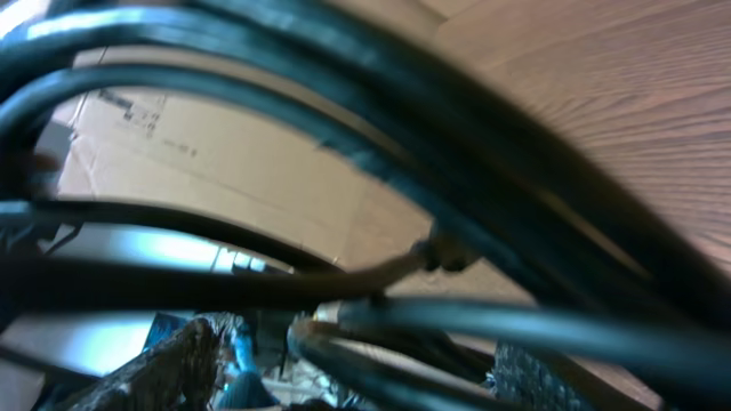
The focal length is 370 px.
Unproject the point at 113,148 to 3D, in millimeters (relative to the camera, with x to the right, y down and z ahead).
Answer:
(-556, -122, 825)

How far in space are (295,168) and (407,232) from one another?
14.77 inches

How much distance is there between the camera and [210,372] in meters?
0.09

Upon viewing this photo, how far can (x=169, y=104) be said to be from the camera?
33.09 inches

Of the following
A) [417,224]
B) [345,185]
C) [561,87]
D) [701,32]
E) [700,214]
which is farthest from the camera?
[345,185]

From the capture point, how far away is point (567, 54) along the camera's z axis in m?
0.48

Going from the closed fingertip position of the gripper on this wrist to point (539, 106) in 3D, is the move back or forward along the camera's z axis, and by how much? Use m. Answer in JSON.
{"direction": "forward", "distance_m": 0.396}

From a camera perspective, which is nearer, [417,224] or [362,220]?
[417,224]

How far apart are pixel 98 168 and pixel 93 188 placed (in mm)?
49

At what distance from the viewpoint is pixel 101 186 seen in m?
0.83

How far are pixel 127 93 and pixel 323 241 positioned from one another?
571mm

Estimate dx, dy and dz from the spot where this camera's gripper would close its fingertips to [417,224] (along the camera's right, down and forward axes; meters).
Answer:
(0.101, 0.003, 0.586)

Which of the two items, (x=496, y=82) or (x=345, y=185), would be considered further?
(x=345, y=185)

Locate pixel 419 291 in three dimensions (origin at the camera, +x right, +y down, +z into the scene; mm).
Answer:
(92, 141, 594)

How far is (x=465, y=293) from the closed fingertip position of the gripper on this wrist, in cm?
42.9

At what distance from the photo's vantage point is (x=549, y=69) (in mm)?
499

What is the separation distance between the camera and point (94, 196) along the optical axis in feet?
2.73

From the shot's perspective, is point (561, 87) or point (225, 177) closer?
point (561, 87)

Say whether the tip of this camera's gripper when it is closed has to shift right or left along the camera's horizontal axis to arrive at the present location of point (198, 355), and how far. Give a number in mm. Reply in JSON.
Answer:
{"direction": "left", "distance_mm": 35}

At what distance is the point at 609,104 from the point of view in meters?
0.39

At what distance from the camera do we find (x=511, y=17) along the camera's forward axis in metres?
0.64

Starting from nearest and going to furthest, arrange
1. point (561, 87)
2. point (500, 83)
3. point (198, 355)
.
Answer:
point (198, 355) → point (561, 87) → point (500, 83)

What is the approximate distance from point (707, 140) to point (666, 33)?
136mm

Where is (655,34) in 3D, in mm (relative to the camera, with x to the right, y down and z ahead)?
(297, -171, 373)

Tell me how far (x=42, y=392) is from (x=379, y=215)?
62.4 centimetres

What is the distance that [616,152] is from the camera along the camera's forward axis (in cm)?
36.5

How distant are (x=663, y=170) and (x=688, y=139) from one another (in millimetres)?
30
